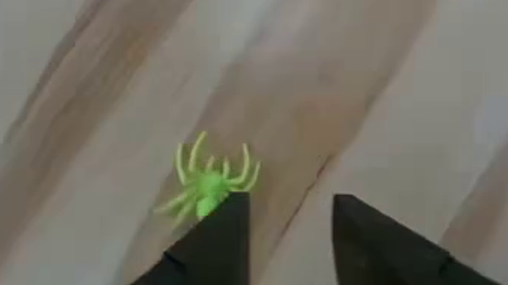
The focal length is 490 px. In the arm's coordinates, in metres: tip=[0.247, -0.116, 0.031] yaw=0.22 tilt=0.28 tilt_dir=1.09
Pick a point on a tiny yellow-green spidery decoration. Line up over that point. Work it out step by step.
Tiny yellow-green spidery decoration: at (208, 184)
Spot straight below the gripper: (258, 174)
Error right in the image ≈ -0.015 m
Error up in the image ≈ -0.003 m
Image right, in the arm's axes = (cos(yaw), sin(yaw)) = (cos(0.22), sin(0.22)) = (0.976, 0.218)
Image up, in the arm's axes = (-sin(yaw), cos(yaw)) = (-0.218, 0.976)
Move = error right * image right + error up * image up = -0.015 * (0.976, 0.218) + (-0.003) * (-0.218, 0.976) = (-0.014, -0.006) m
Goal = tip + move = (0.247, -0.116) + (-0.014, -0.006) = (0.233, -0.122) m
Distance to move = sqrt((-0.014)^2 + (-0.006)^2) = 0.015 m
Lined up before moving (within 0.02 m)? 0.015 < 0.02, so yes
